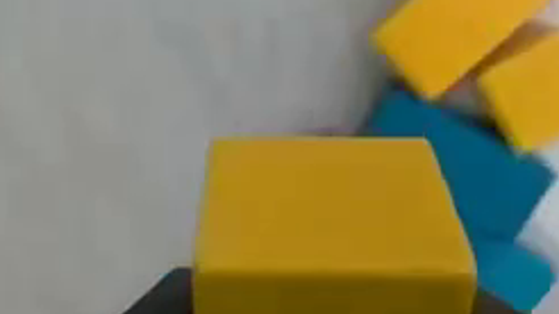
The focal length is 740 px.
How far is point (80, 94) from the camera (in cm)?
29.1
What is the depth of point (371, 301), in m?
0.081
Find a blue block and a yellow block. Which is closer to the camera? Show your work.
Blue block: at (501, 180), depth ≈ 23.9 cm
Yellow block: at (335, 255), depth ≈ 8.1 cm
Compare the depths: 8.1 < 23.9
Answer: yellow block
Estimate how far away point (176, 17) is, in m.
0.276
